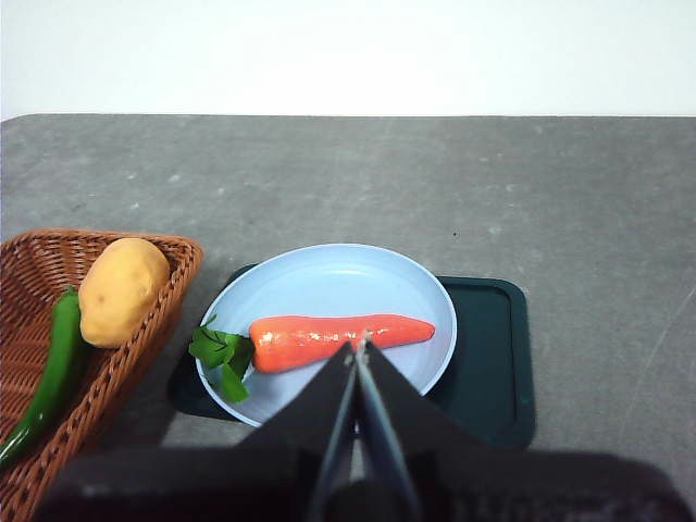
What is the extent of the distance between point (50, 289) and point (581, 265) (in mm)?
487

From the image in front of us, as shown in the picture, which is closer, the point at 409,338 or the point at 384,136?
the point at 409,338

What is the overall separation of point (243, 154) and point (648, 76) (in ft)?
1.785

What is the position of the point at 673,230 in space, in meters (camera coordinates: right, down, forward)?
(0.305, -0.028, 0.474)

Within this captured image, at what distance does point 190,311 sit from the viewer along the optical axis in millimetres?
444

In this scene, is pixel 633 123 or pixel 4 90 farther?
pixel 4 90

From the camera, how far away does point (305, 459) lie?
2.57 inches

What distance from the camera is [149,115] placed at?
82.1cm

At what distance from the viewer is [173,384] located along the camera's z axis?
377 mm

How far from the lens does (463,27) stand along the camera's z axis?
25.40 inches

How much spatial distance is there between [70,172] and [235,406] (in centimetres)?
51.9

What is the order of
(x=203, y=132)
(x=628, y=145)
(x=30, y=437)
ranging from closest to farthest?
(x=30, y=437) < (x=628, y=145) < (x=203, y=132)

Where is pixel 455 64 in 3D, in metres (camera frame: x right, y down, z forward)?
(0.135, -0.268, 0.676)

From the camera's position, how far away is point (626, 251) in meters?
0.456

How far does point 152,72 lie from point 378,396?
82.3cm

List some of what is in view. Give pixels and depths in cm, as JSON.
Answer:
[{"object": "dark tray", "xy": [489, 360], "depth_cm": 36.9}, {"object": "pale blue plate", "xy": [327, 277], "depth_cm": 44.3}, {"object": "grey tabletop", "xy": [435, 185], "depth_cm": 57.6}]

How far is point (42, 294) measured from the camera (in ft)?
1.486

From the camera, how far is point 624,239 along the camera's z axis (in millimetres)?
469
